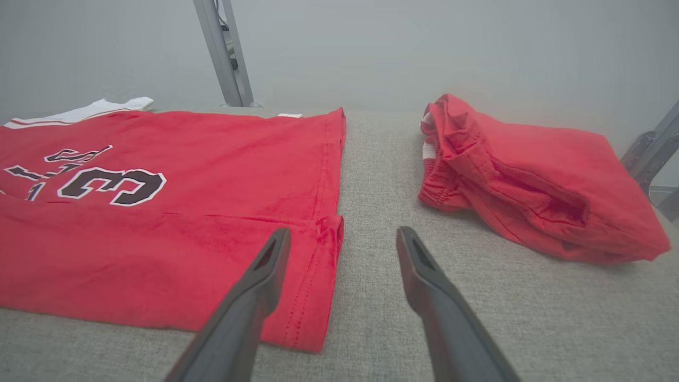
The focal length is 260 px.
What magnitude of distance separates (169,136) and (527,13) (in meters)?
0.64

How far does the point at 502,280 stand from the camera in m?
0.15

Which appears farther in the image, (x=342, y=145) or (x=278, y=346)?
(x=342, y=145)

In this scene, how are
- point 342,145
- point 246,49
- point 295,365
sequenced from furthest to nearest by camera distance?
point 246,49
point 342,145
point 295,365

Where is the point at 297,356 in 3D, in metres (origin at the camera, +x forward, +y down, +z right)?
(0.123, 0.069, -0.020)

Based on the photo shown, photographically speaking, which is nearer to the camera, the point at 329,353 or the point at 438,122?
the point at 329,353

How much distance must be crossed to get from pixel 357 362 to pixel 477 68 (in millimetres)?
631

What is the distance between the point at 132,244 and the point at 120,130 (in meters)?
0.18

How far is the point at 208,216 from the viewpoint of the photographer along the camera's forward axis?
17.3cm

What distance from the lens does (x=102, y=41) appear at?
0.57 meters

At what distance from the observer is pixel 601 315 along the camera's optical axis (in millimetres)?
138

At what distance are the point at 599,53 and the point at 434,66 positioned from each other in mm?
324

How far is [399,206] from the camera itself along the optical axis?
0.20m

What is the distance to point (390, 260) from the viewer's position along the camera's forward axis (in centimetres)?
16.0

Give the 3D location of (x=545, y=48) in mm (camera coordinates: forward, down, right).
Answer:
(502, -324, 409)

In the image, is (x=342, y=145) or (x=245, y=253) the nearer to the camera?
(x=245, y=253)

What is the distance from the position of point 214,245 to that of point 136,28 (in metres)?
0.68

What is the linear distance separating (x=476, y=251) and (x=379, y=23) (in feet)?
1.74

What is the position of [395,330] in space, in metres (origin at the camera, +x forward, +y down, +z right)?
(0.132, 0.060, 0.028)

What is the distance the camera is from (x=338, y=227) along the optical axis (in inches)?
6.48

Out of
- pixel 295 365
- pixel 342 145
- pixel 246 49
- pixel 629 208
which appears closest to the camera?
pixel 295 365

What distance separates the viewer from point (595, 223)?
13.9 centimetres

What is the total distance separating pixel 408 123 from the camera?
307mm
